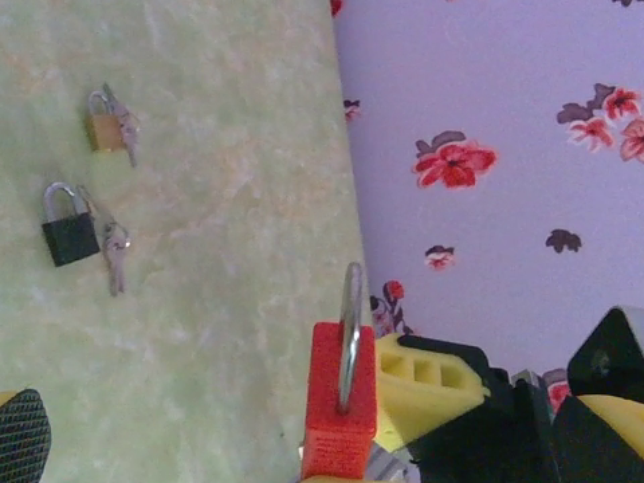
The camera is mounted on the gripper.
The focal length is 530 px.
If an ultrasonic sensor beside the lens pinged both, which echo would return first: the small brass padlock near 102,122 or the red padlock near 341,384?
A. the red padlock
B. the small brass padlock
Answer: A.
To protect a centred gripper from the black padlock near 70,236, on which side should a bumper pad go, left or right?
A. right
B. left
Answer: B.
If the image were displayed upside down on a monitor, which of the small brass padlock near 102,122 or the black padlock near 70,236 would a viewer see further up the screen?
A. the black padlock
B. the small brass padlock
Answer: A.
If the photo were a map with north at the top, would the red padlock near 341,384 be north of the small brass padlock near 102,122?
A. no
B. yes
Answer: A.
Which side of the small brass padlock near 102,122, left or right in the camera view, faces away from the red padlock near 341,384?
A. left
B. right
Answer: A.
Between the red padlock near 341,384 and the small brass padlock near 102,122, which would min() with key set to pixel x return, the red padlock near 341,384 or the small brass padlock near 102,122?
A. the small brass padlock
B. the red padlock
Answer: A.
